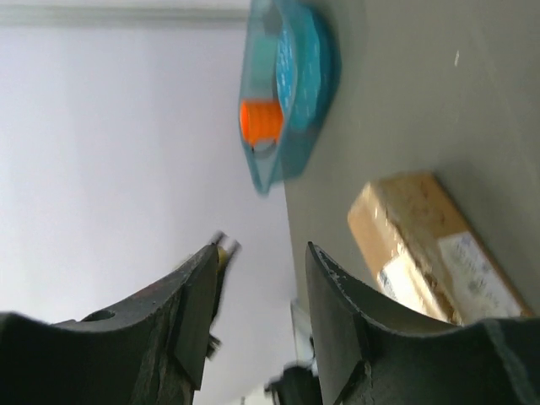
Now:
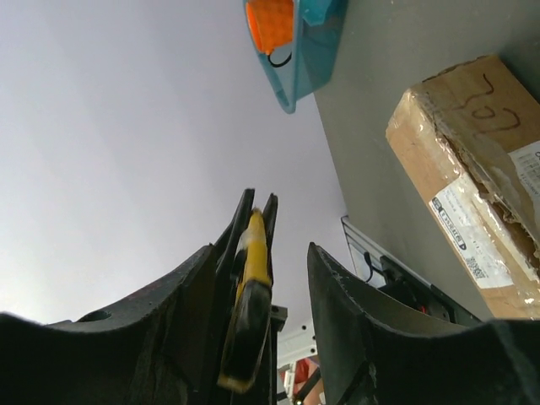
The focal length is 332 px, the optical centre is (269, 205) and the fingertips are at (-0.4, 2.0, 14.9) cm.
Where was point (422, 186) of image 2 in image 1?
[372, 261]
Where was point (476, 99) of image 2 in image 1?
[416, 198]
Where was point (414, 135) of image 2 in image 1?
[370, 219]
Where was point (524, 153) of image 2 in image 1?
[446, 241]
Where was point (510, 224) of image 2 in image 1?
[436, 292]
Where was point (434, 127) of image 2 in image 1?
[386, 213]
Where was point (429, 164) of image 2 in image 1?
[380, 242]
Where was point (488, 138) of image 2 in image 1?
[423, 227]
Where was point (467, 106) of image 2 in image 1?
[410, 202]
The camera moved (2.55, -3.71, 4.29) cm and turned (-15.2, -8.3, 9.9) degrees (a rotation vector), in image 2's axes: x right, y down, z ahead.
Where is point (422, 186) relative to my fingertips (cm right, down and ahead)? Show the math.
Match in image 1: (372, 261)
Lens distortion: small
Corrected for the turn = (372, 261) rotated by (15.2, 8.3, -9.9) degrees = (428, 149)
Disparity in y = 149 - 186 = -37 px
Pixels from centre = 149 - 205 = -56 px
Depth = (focal length · move down - pixels from centre · move ahead) / disparity = (332 · (-3.71) - (-56) · 4.29) / (-37) = (-1231.72 - (-240.24)) / (-37) = -991.48 / (-37) = 26.8 cm
Right of the camera = (x - centre x) · depth / focal length = (422 - 269) · 26.8 / 332 = 12.4 cm
Down from the camera = (y - centre y) · depth / focal length = (186 - 205) · 26.8 / 332 = -1.5 cm
Offset = (right, down, depth) - fingertips = (12.4, -1.5, 26.8) - (-0.4, 2.0, 14.9) = (12.8, -3.5, 11.9) cm
Is that point where the fingertips would close? no
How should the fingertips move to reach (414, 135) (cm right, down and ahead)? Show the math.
Match in image 1: (370, 219)
Lens distortion: small
Corrected for the turn = (370, 219) rotated by (15.2, 8.3, -9.9) degrees = (423, 104)
Disparity in y = 104 - 135 = -31 px
Pixels from centre = 104 - 205 = -101 px
Depth = (focal length · move down - pixels from centre · move ahead) / disparity = (332 · (-3.71) - (-101) · 4.29) / (-31) = (-1231.72 - (-433.29)) / (-31) = -798.43 / (-31) = 25.8 cm
Right of the camera = (x - centre x) · depth / focal length = (414 - 269) · 25.8 / 332 = 11.3 cm
Down from the camera = (y - centre y) · depth / focal length = (135 - 205) · 25.8 / 332 = -5.4 cm
Offset = (right, down, depth) - fingertips = (11.3, -5.4, 25.8) - (-0.4, 2.0, 14.9) = (11.7, -7.4, 10.9) cm
Is that point where the fingertips would close? no
